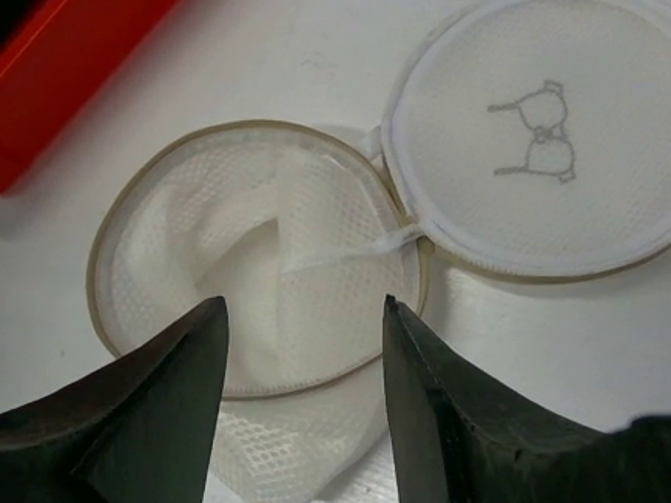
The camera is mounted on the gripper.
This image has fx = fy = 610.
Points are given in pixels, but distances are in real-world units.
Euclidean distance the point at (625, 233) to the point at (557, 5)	13.1 cm.
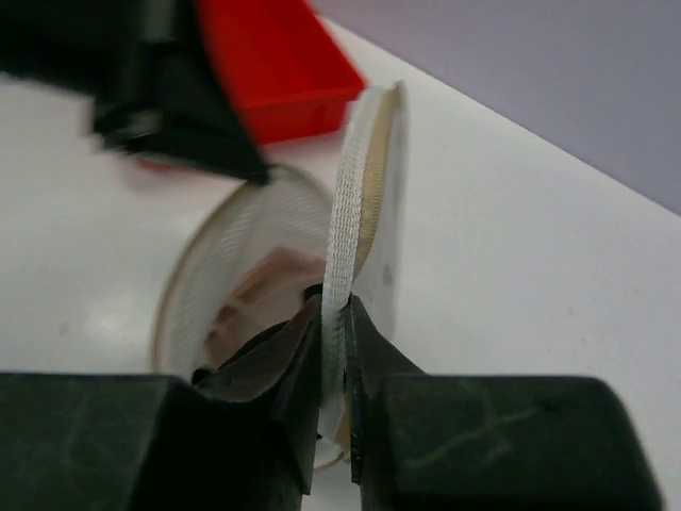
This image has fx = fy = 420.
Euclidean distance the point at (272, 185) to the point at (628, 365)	44.0 cm.
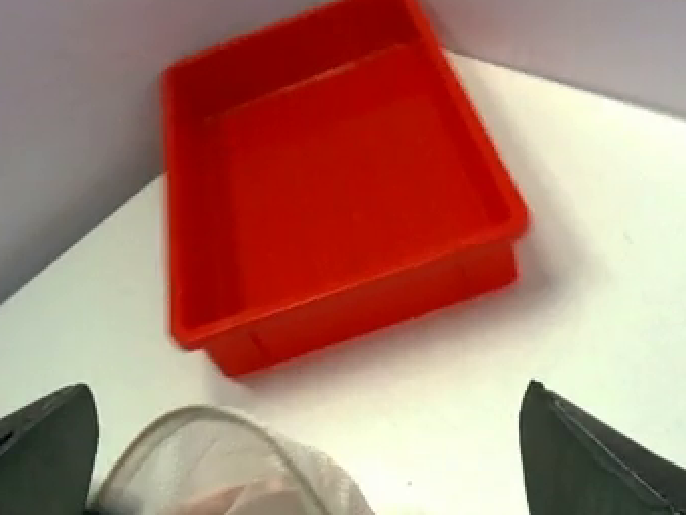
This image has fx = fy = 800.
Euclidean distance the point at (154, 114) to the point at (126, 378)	35.6 cm.
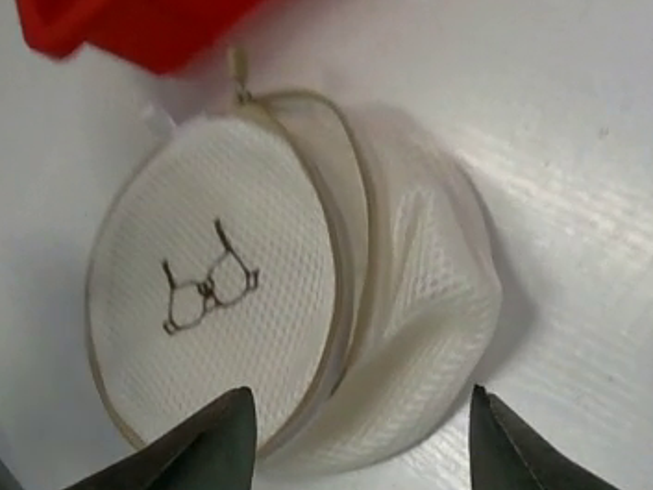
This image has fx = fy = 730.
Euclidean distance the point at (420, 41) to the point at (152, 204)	14.7 cm.
